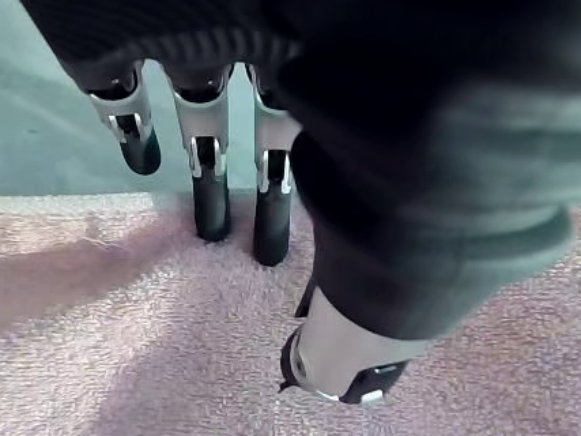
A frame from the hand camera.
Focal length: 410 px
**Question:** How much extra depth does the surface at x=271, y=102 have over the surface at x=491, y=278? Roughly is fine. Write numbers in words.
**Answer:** fifty-four millimetres

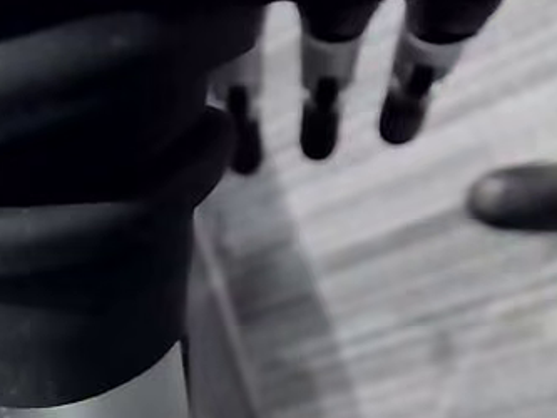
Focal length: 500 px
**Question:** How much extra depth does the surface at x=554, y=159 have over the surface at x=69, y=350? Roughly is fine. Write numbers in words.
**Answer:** four hundred fifty-three millimetres

